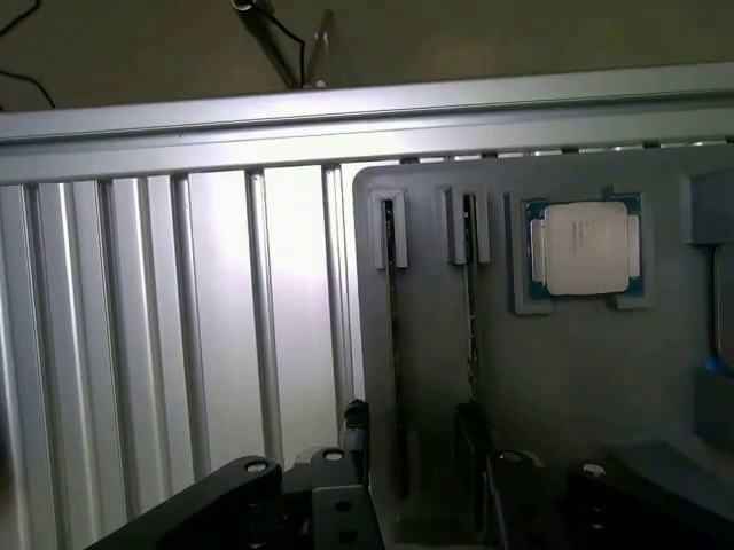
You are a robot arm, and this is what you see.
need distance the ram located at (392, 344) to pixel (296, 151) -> The distance separating the ram located at (392, 344) and pixel (296, 151) is roughly 10.7 cm.
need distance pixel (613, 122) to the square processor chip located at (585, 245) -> The distance separating pixel (613, 122) and the square processor chip located at (585, 245) is roughly 6.9 cm.
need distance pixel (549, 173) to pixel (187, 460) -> The distance separating pixel (549, 173) and pixel (187, 460) is roughly 23.5 cm.
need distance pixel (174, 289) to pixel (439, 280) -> The distance separating pixel (174, 289) and pixel (439, 280) is roughly 13.6 cm.
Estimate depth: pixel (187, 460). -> The distance between the camera and pixel (187, 460) comes out to 23.8 cm.
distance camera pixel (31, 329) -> Pixel (31, 329) is at a depth of 23.8 cm.
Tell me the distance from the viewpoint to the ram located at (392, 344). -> The range from the camera to the ram located at (392, 344) is 21.1 cm.
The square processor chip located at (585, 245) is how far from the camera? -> From the viewpoint of this photo, the square processor chip located at (585, 245) is 20.3 cm away.
